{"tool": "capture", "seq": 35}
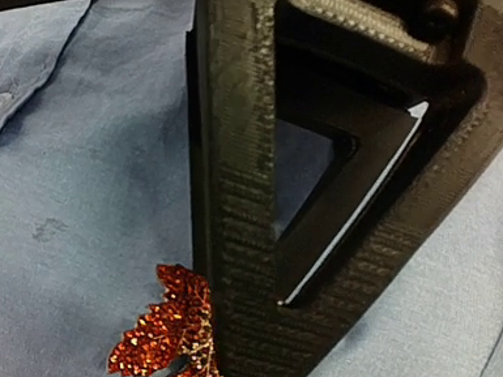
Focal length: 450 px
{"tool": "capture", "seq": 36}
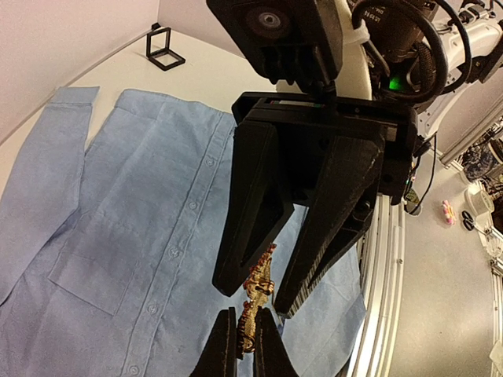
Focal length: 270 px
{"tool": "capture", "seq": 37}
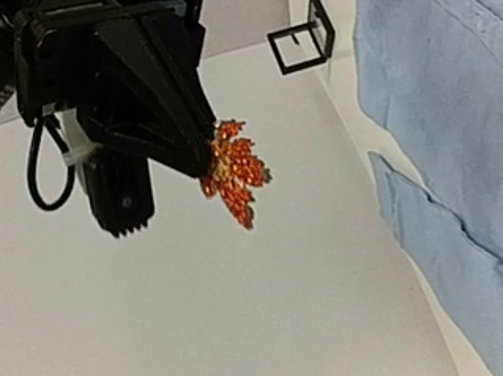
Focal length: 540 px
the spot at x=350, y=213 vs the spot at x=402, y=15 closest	the spot at x=402, y=15
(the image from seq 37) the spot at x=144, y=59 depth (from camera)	8.9 inches
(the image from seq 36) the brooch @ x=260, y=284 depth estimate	3.8 inches
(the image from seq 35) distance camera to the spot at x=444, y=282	4.6 inches
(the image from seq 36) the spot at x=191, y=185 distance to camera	17.3 inches
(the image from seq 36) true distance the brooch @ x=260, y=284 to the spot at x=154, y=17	34.9 inches
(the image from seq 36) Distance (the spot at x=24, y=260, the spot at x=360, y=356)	21.0 inches
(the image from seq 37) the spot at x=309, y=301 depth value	27.2 inches
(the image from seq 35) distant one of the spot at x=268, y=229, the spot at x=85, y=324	the spot at x=85, y=324
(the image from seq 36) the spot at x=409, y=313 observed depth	15.7 inches
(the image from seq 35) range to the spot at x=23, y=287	4.7 inches
